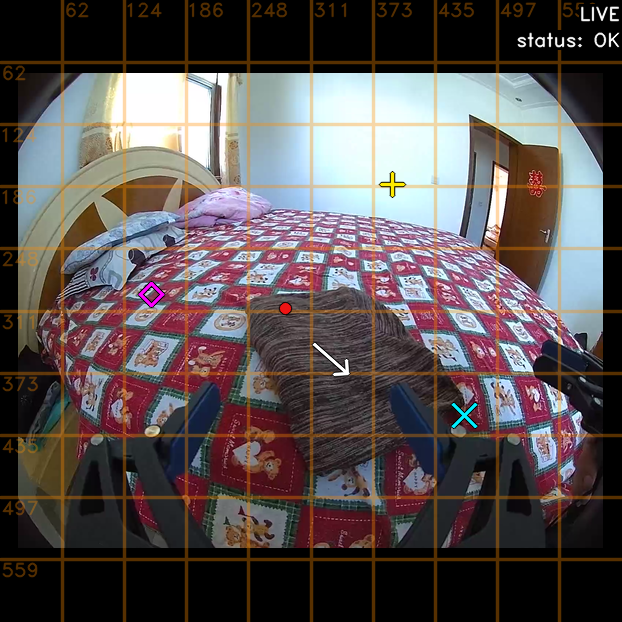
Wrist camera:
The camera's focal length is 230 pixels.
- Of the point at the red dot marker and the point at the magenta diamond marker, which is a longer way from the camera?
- the point at the magenta diamond marker
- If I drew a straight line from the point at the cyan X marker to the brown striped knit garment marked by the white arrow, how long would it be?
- ~6.8 inches
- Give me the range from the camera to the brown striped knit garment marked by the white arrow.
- ~9.2 inches
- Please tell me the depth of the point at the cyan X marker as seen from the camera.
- ~8.4 inches
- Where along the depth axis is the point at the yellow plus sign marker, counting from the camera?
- ~73.5 inches
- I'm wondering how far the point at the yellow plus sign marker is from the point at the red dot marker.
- ~91.2 inches
